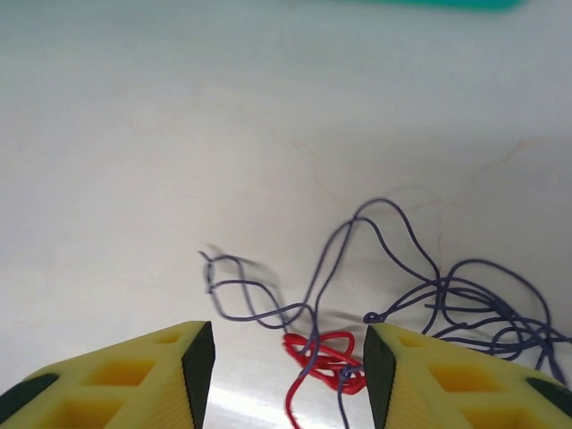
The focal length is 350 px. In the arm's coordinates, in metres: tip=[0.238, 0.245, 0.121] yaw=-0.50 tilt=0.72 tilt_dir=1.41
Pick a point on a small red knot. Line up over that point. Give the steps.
Small red knot: pixel (323, 355)
Spot straight below the gripper: (340, 313)
Error right in the image ~ -0.008 m
Error up in the image ~ -0.020 m
Image right, in the arm's axes = (cos(yaw), sin(yaw)) = (cos(-0.50), sin(-0.50)) = (0.878, -0.479)
Image up, in the arm's axes = (-sin(yaw), cos(yaw)) = (0.479, 0.878)
Move = error right * image right + error up * image up = -0.008 * (0.878, -0.479) + (-0.020) * (0.479, 0.878) = (-0.017, -0.014) m
Target = tip + move = (0.238, 0.245) + (-0.017, -0.014) = (0.221, 0.231) m
Length of the move = sqrt((-0.017)**2 + (-0.014)**2) = 0.022 m
Lined up already (within 0.02 m)? 0.022 >= 0.02, so no
